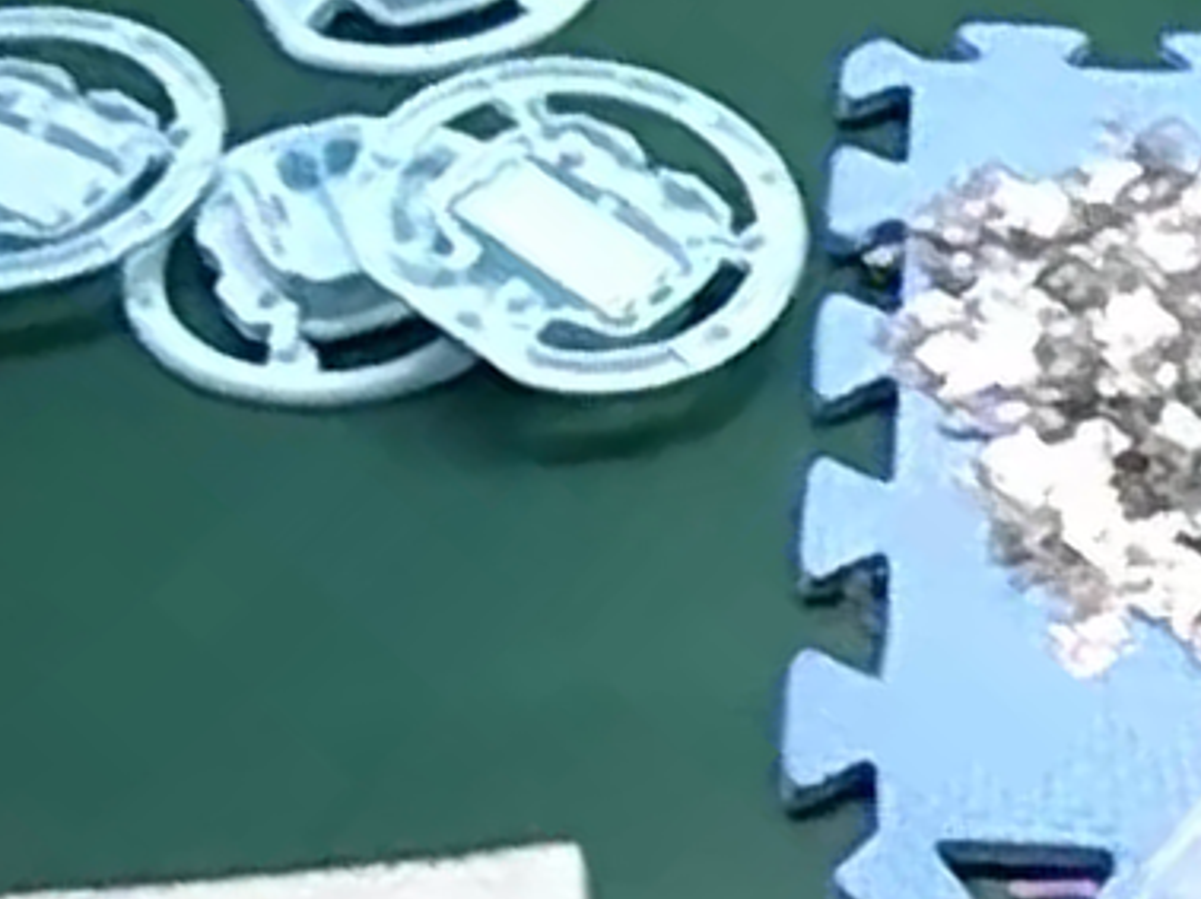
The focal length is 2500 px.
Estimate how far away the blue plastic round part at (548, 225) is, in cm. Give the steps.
Endpoints: (344, 225), (809, 225)
True size ≈ 11.2 cm
Size in the image = 809 − 344 = 465 px
Depth = focal length × true size ÷ size in the image = 2500 × 11.2 ÷ 465 = 60.2 cm
